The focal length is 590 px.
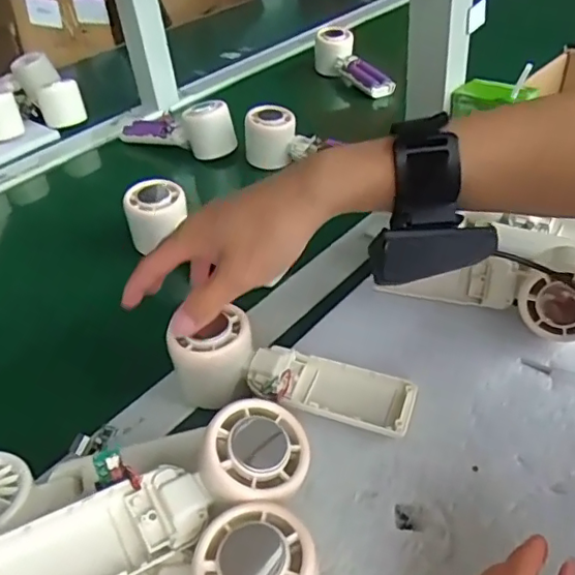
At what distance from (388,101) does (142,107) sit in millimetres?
351

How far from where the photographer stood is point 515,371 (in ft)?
1.308

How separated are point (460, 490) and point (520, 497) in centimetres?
3.2

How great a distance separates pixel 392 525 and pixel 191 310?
0.167 meters

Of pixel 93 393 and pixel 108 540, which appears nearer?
pixel 108 540

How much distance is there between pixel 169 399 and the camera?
0.416m

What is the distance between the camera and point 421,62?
0.527 meters

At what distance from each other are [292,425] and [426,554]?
98 millimetres

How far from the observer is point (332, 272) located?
1.726ft

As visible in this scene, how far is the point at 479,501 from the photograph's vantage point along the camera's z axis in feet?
1.078

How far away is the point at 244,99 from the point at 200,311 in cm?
66.5

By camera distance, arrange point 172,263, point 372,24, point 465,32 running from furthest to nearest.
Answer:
point 372,24 → point 465,32 → point 172,263

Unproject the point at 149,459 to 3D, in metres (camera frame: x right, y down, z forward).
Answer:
(-0.080, 0.100, 0.342)

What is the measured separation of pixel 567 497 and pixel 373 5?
111.7cm

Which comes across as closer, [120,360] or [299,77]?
[120,360]

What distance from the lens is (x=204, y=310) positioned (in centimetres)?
35.2

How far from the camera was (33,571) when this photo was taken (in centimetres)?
26.6

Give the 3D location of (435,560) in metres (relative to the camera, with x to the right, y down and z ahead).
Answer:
(0.078, 0.143, 0.308)

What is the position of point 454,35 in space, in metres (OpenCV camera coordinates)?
(0.143, -0.216, 0.503)

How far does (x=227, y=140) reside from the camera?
2.266 ft

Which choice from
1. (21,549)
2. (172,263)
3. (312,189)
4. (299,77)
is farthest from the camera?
(299,77)

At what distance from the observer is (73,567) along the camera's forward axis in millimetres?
273
